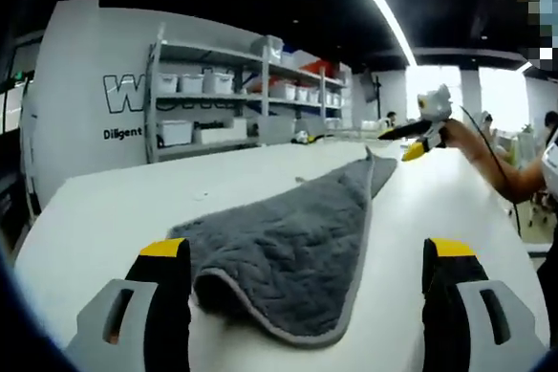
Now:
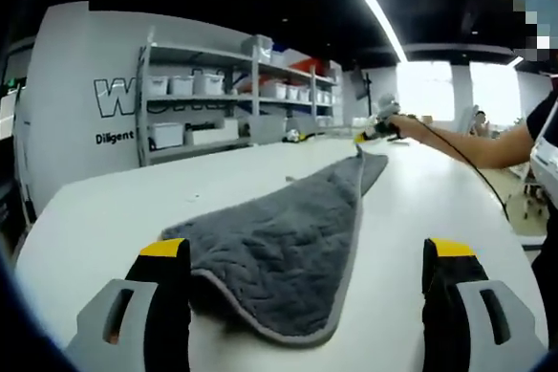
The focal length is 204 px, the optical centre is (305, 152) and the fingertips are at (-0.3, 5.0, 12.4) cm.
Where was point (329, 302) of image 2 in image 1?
[339, 303]
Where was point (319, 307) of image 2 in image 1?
[330, 308]
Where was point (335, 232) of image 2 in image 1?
[346, 234]
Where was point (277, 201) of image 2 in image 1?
[286, 201]
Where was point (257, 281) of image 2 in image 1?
[269, 281]
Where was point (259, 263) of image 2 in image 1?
[271, 263]
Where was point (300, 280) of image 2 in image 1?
[311, 281]
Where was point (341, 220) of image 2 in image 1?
[351, 222]
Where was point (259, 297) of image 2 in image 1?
[271, 297]
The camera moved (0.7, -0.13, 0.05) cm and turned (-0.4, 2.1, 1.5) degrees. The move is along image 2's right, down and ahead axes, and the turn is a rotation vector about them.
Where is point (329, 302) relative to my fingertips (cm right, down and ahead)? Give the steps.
Same point in image 1: (339, 303)
Lens distortion: too large to triangulate
Depth ≈ 13.2 cm
Right of the camera ≈ 1.9 cm
Down from the camera ≈ 12.2 cm
Offset = (right, down, depth) − fingertips = (1.9, 12.2, 13.2) − (-0.3, 5.0, 12.4) = (2.2, 7.2, 0.8) cm
Between the fingers? no
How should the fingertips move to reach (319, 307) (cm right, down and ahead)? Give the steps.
Same point in image 1: (330, 308)
Lens distortion: too large to triangulate
Depth ≈ 12.7 cm
Right of the camera ≈ 1.2 cm
Down from the camera ≈ 12.3 cm
Offset = (right, down, depth) − fingertips = (1.2, 12.3, 12.7) − (-0.3, 5.0, 12.4) = (1.5, 7.3, 0.3) cm
Between the fingers? no
